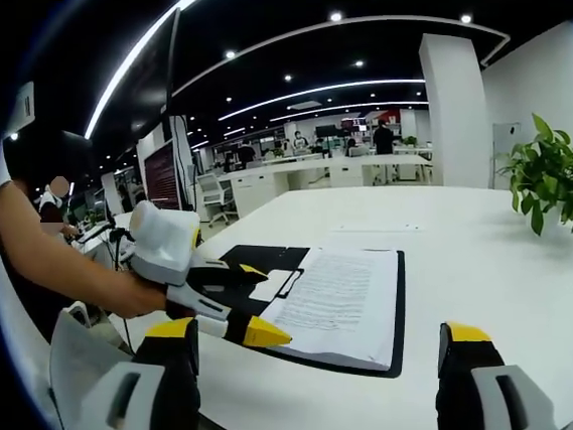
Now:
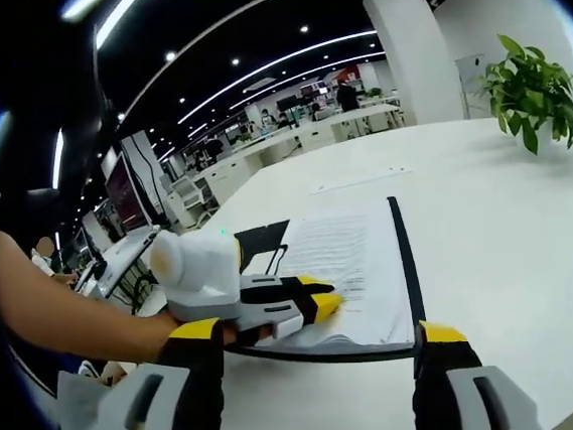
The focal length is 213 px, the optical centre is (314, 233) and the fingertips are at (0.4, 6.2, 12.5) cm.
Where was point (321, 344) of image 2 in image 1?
[317, 353]
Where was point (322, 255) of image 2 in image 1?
[331, 284]
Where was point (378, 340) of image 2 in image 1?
[367, 357]
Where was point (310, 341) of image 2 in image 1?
[308, 349]
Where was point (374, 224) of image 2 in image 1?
[379, 269]
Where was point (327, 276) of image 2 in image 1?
[332, 301]
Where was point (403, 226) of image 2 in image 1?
[404, 277]
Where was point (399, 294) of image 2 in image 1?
[387, 328]
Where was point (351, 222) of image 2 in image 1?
[361, 263]
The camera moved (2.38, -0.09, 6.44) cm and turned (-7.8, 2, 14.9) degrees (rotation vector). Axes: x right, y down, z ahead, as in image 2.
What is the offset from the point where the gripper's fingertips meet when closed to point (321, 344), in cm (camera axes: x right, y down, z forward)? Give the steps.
In image 1: (317, 353)
Lens distortion: too large to triangulate
Depth: about 20.1 cm
Right of the camera: about 0.7 cm
Down from the camera: about 11.6 cm
Offset = (right, down, depth) - fingertips = (0.7, 11.6, 20.1) - (0.4, 6.2, 12.5) = (0.3, 5.4, 7.6) cm
Between the fingers? no
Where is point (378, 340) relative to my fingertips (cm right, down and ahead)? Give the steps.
In image 1: (367, 357)
Lens distortion: too large to triangulate
Depth: about 18.2 cm
Right of the camera: about 6.2 cm
Down from the camera: about 10.4 cm
Offset = (right, down, depth) - fingertips = (6.2, 10.4, 18.2) - (0.4, 6.2, 12.5) = (5.8, 4.2, 5.7) cm
Between the fingers? no
